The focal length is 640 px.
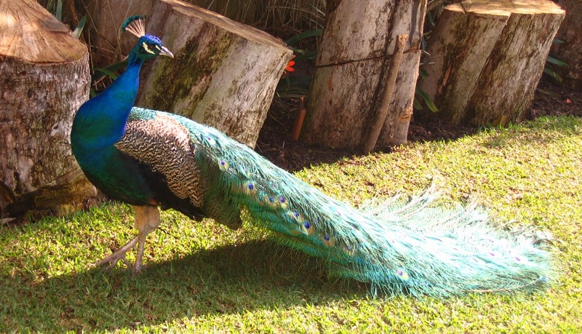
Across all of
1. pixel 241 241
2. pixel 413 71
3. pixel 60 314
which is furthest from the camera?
pixel 413 71

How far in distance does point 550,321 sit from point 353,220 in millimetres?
1196

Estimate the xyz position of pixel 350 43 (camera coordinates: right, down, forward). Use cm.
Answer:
(48, -99, 515)

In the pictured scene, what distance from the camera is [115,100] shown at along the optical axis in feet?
10.4

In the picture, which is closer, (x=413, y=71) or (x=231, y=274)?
(x=231, y=274)

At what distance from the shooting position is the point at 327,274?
3.55 m

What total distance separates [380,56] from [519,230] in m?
1.83

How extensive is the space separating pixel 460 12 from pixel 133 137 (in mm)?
3630

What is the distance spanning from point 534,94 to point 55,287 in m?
5.38

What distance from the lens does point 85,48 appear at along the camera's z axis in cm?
388

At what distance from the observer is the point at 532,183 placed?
5184 mm

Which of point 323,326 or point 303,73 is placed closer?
point 323,326

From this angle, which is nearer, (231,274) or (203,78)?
(231,274)

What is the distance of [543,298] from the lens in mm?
3664

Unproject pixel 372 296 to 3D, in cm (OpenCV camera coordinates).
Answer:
(45, 72, 355)

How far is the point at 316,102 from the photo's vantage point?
17.7 ft

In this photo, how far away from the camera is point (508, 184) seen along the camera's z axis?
5129 mm

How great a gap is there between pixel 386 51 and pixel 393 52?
0.31ft

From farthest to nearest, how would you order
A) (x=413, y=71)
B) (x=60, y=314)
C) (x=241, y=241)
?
(x=413, y=71) > (x=241, y=241) > (x=60, y=314)

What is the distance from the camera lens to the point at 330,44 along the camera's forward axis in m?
5.23

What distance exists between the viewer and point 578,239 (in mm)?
4375

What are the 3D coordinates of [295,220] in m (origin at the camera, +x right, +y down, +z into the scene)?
(0.02, 0.29, 3.46)

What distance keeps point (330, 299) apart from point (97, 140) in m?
1.50
